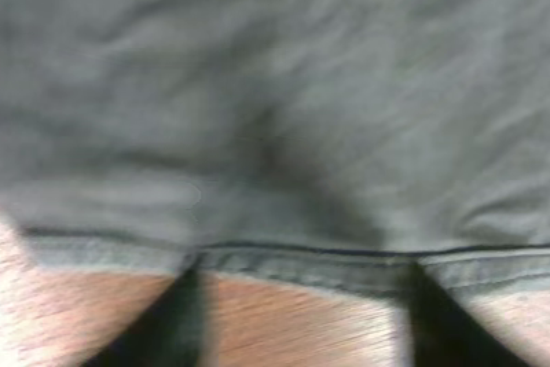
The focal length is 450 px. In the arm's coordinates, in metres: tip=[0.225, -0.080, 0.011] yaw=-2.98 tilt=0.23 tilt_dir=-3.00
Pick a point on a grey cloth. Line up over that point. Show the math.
Grey cloth: pixel (326, 73)
Where the gripper would land: (287, 223)
Gap right in the image ≈ 0.008 m
Gap up in the image ≈ 0.039 m
Image right, in the arm's axes = (cos(yaw), sin(yaw)) = (cos(-2.98), sin(-2.98)) = (-0.987, -0.161)
Image up, in the arm's axes = (-sin(yaw), cos(yaw)) = (0.161, -0.987)
Move = gap right × image right + gap up × image up = 0.008 × (-0.987, -0.161) + 0.039 × (0.161, -0.987) = (-0.002, -0.040) m
Target = tip + move = (0.225, -0.080) + (-0.002, -0.040) = (0.223, -0.120) m
Distance to move = √((-0.002)² + (-0.040)²) = 0.040 m
Lined up before the move (within 0.02 m)? 0.040 ≥ 0.02, so no
